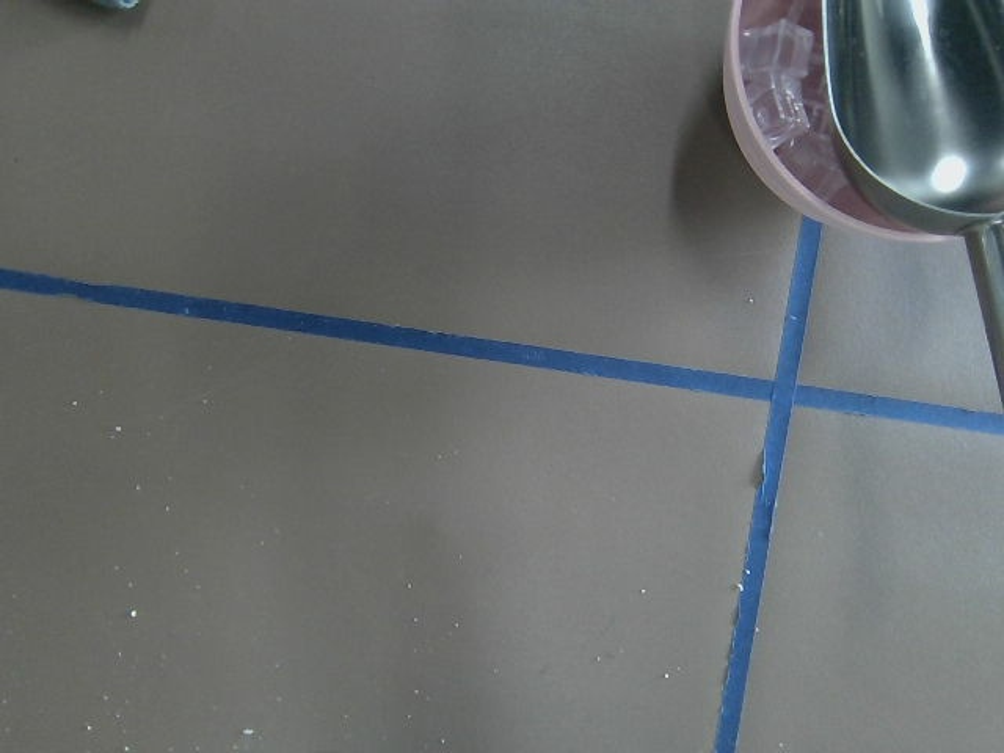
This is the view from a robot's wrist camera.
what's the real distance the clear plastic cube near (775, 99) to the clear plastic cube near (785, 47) 2.1 cm
